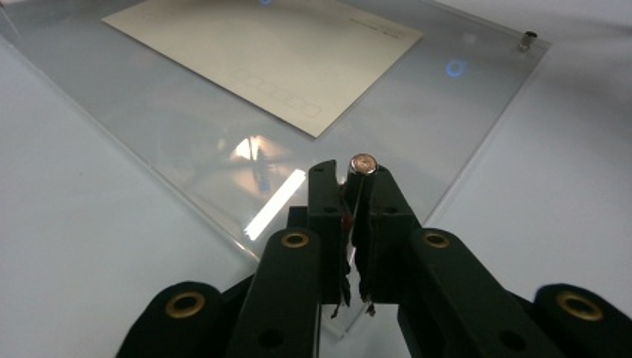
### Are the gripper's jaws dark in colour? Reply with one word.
Yes

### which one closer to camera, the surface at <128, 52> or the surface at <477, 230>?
the surface at <477, 230>

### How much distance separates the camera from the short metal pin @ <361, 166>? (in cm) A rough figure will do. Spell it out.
eight centimetres

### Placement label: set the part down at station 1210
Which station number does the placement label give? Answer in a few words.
station 1210

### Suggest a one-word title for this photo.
Grasping

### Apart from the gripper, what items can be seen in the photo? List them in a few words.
cream card, clear sheet, small metal pins

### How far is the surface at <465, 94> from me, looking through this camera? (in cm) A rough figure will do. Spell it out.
twenty centimetres

